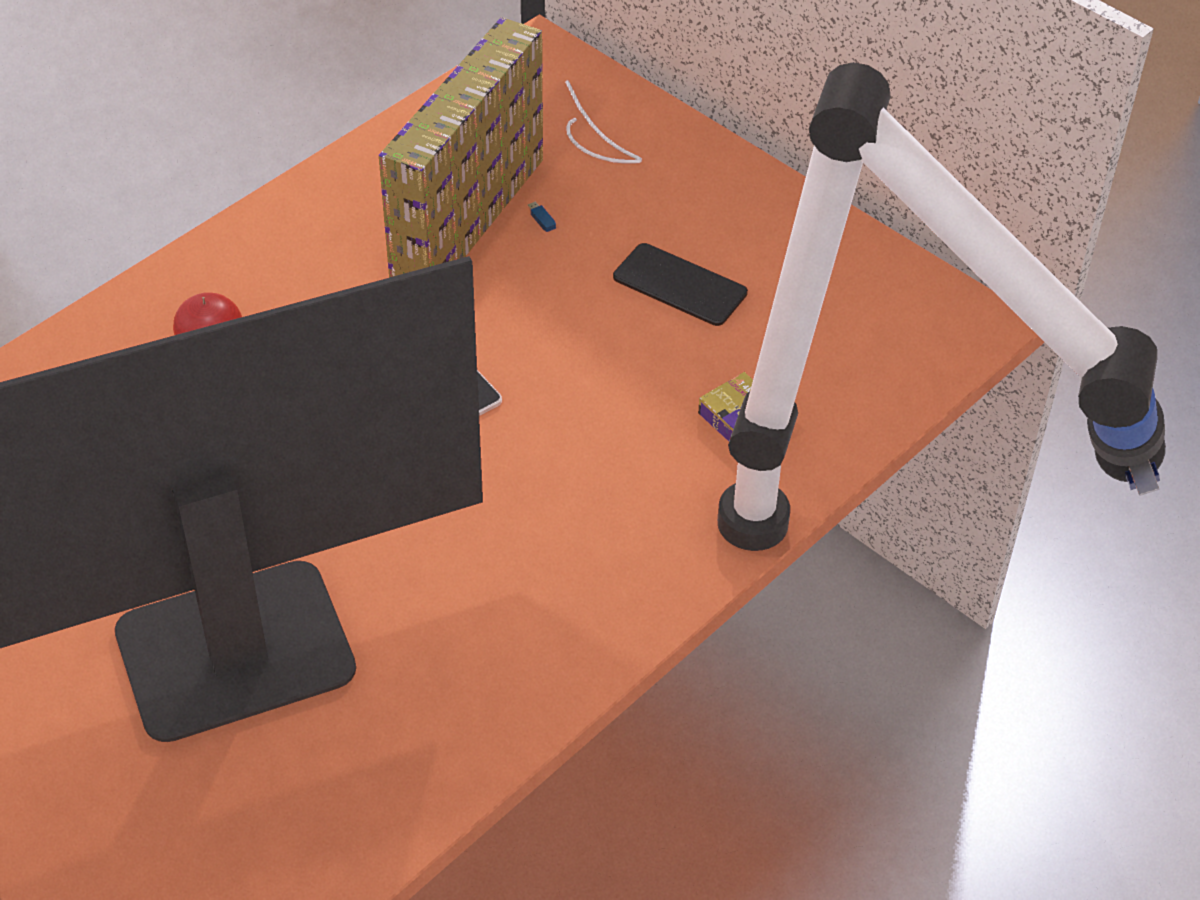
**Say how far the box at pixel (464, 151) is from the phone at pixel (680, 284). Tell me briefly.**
Roughly 0.30 m in a straight line.

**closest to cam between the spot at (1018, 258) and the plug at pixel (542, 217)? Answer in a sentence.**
That's the spot at (1018, 258).

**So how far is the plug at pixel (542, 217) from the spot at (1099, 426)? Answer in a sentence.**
That's roughly 0.91 m.

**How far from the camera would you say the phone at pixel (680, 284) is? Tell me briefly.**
Depth: 2.46 m.

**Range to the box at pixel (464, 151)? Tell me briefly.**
Maybe 2.38 m.

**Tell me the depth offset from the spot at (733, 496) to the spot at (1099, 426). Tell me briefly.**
-0.38 m, approximately.

